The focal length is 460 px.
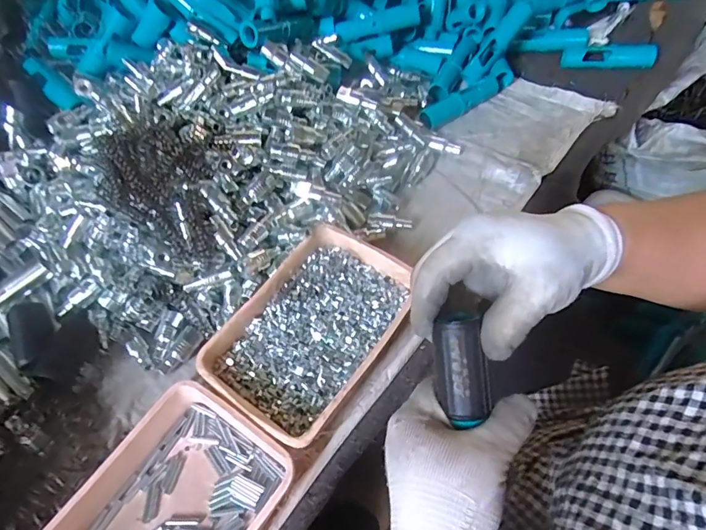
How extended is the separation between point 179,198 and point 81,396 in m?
0.217

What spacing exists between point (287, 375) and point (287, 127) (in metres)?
0.287

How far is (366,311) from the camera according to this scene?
0.465 meters

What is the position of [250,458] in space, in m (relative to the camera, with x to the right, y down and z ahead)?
(-0.090, 0.171, 0.404)

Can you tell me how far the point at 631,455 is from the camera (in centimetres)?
25.5

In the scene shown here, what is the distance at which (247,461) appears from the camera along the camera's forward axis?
1.323ft

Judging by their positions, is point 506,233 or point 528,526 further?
point 528,526

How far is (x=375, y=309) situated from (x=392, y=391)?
82 millimetres

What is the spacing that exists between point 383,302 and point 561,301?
0.217m

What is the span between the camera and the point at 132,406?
448 mm

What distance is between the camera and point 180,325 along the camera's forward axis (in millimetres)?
478

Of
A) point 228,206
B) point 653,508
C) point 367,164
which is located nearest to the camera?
point 653,508

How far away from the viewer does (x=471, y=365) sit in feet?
0.906

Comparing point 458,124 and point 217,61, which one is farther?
point 458,124

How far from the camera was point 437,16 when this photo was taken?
0.691m

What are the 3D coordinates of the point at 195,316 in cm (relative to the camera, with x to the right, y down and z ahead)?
(-16.5, 5.4, 48.3)

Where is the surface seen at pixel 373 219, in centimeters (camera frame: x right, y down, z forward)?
(2.3, -5.3, 53.4)

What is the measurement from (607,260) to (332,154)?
34.0cm

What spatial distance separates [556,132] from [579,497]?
1.610ft

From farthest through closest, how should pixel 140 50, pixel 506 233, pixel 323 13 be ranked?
pixel 323 13 > pixel 140 50 > pixel 506 233

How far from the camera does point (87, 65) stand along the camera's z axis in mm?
593

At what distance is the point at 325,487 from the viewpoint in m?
0.398

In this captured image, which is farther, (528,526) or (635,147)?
(635,147)
